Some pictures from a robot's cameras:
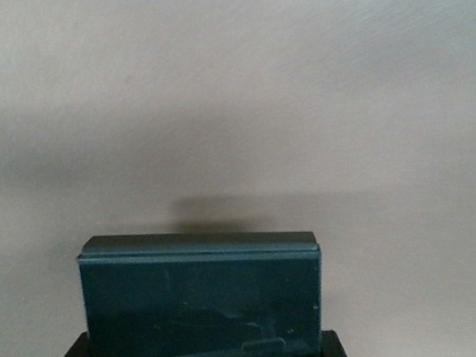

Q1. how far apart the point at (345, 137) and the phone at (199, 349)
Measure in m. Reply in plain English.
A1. approx 0.095 meters

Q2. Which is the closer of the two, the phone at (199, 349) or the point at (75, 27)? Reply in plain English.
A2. It's the phone at (199, 349).

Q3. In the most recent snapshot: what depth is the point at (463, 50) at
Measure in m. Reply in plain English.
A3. 0.162 meters or so.

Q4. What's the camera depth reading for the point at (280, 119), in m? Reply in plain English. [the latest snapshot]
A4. Looks like 0.170 meters.

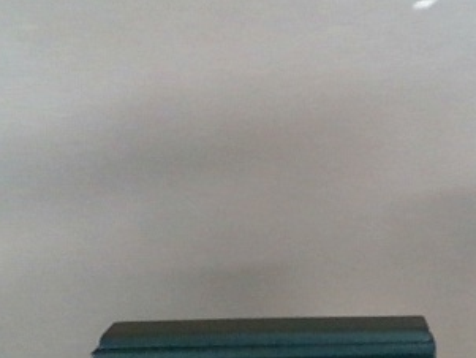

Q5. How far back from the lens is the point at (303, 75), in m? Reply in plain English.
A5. It's roughly 0.231 meters from the lens.

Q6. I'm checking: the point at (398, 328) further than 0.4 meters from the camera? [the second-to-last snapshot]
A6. Nope

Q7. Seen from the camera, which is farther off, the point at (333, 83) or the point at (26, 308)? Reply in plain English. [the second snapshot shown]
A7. The point at (26, 308) is deeper.

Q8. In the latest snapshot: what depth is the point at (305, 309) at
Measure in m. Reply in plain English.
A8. Roughly 0.251 meters.

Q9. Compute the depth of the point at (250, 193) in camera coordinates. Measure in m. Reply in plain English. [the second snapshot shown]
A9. It's roughly 0.244 meters from the lens.

